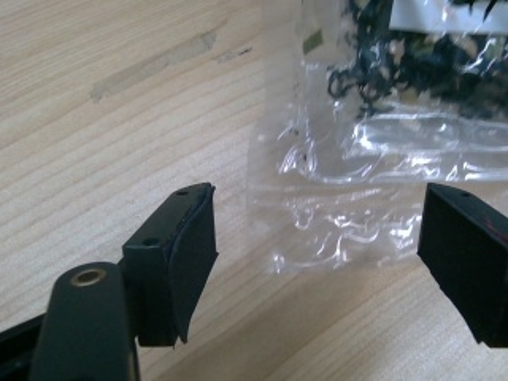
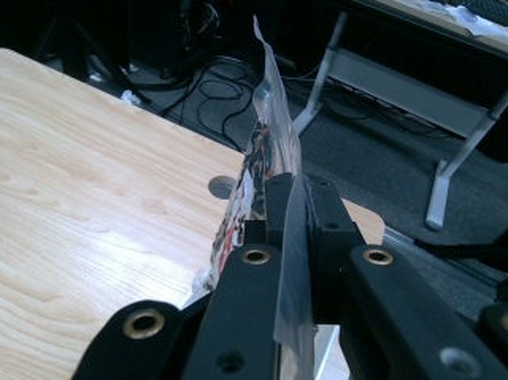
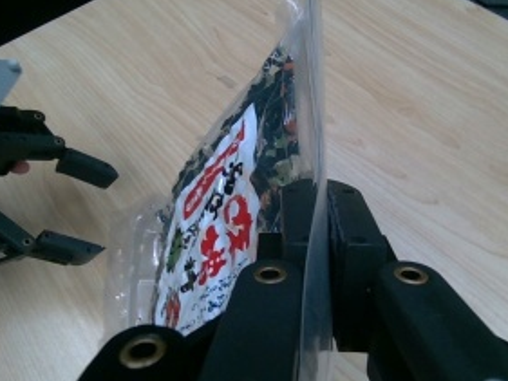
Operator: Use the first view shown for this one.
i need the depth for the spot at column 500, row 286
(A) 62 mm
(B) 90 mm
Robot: A
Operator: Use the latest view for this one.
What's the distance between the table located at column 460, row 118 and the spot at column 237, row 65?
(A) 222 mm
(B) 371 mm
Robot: A
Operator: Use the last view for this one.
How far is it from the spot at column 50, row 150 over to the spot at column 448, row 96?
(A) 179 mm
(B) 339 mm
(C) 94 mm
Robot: B
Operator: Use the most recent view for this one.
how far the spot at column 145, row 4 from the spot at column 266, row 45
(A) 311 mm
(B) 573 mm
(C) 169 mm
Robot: C
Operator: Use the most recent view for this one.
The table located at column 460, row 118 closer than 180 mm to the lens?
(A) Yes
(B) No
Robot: B
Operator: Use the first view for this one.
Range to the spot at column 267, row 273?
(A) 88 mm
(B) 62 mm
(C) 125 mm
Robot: C
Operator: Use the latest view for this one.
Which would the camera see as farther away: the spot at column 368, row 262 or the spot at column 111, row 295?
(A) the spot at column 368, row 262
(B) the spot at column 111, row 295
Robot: B
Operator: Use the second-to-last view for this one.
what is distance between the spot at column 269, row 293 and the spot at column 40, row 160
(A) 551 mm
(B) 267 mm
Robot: A
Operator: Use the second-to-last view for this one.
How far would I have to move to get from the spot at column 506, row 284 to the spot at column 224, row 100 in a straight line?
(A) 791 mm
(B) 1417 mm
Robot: B
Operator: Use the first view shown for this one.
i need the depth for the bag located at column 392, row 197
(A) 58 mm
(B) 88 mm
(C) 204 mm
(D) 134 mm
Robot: D
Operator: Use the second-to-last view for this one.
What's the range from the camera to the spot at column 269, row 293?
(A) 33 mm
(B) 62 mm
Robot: B
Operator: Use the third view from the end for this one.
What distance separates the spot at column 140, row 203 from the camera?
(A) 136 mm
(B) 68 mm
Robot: A
